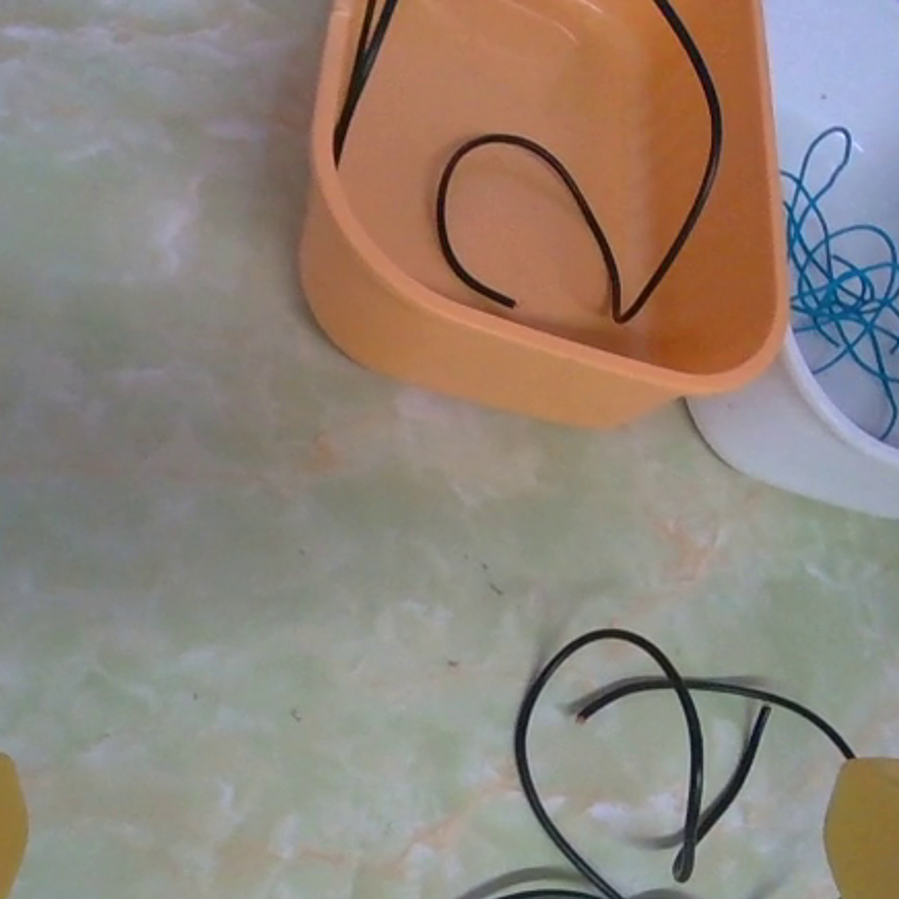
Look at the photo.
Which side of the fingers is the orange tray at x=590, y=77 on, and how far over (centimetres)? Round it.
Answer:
7 centimetres right
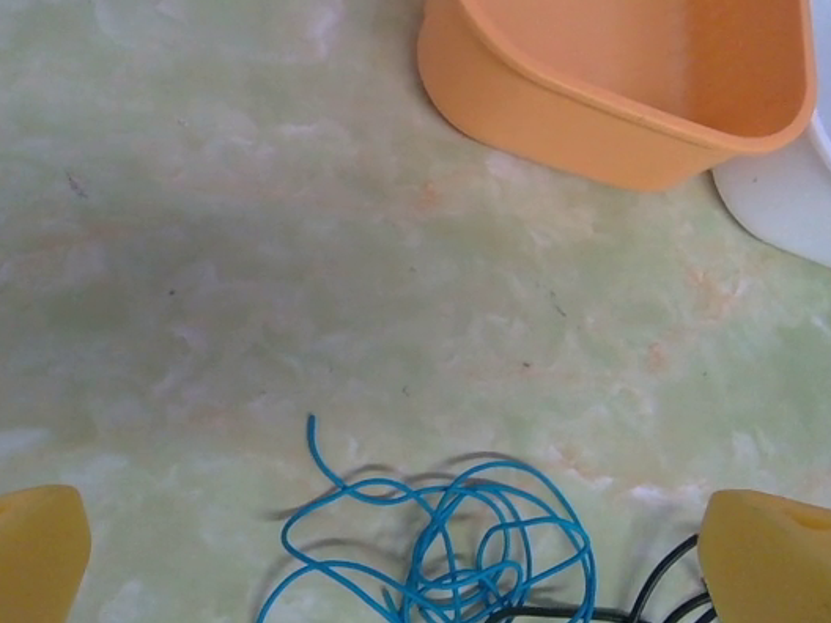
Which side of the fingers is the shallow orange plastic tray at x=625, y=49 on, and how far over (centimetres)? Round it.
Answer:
12 centimetres right
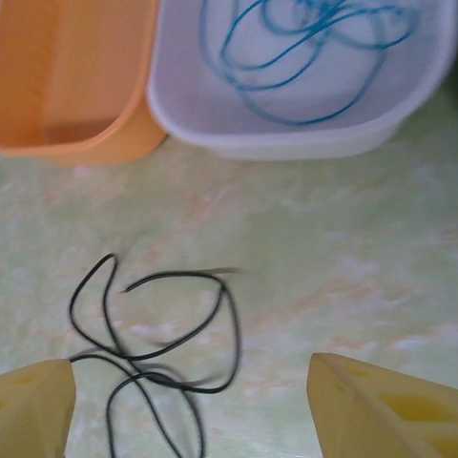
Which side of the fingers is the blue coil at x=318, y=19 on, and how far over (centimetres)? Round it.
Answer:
9 centimetres right
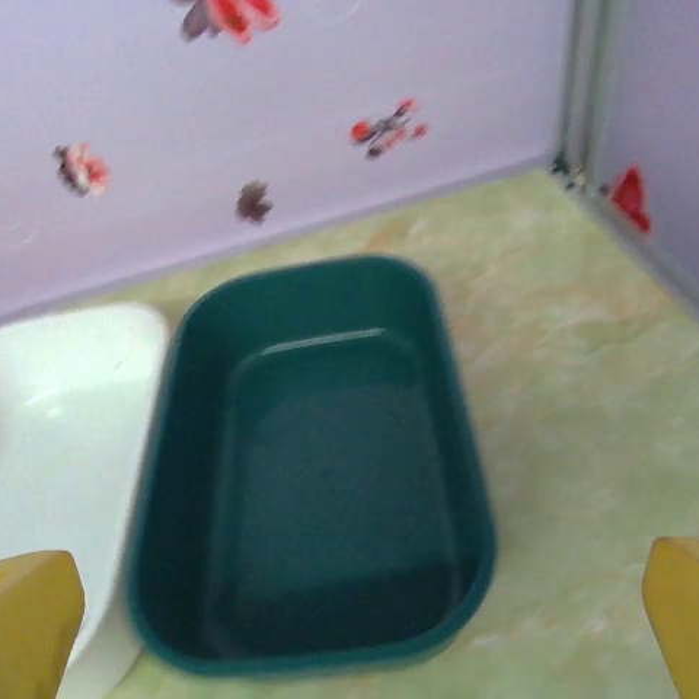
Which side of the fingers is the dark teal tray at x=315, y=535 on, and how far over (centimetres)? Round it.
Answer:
2 centimetres left
